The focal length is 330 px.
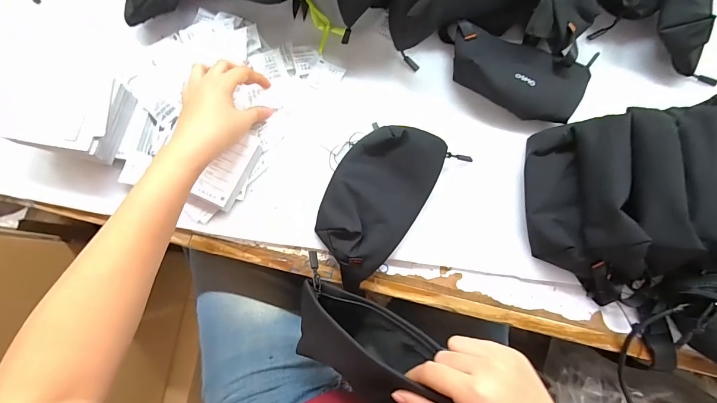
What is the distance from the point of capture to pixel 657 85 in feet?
1.426

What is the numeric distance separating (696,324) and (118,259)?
54.6cm

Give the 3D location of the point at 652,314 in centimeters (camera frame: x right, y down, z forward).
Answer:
(32.5, 12.5, 35.7)

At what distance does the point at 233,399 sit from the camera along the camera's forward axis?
0.395 m

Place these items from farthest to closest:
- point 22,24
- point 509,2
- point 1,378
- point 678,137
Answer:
1. point 22,24
2. point 509,2
3. point 678,137
4. point 1,378

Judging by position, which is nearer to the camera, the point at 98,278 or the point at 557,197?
the point at 98,278

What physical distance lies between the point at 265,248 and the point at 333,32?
0.304 meters

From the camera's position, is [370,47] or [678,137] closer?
[678,137]

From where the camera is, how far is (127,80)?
1.396 feet

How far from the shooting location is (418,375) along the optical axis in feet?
0.860

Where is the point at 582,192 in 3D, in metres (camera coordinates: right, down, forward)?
(0.248, -0.010, 0.358)

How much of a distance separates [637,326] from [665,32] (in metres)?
0.364

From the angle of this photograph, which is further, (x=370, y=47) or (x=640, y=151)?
(x=370, y=47)

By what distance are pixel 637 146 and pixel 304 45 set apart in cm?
41.7

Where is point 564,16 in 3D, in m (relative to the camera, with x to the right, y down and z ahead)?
(0.252, -0.226, 0.394)

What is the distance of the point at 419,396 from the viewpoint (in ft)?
0.876

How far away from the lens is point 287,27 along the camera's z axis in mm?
459

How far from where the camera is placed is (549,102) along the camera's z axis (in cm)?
40.7

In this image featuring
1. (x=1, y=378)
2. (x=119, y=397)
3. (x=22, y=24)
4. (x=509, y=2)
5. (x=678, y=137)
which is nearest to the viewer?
(x=1, y=378)

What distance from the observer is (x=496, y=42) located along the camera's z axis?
1.361ft

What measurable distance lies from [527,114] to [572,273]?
20.3cm

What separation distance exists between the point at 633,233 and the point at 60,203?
651mm

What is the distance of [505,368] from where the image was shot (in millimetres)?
235
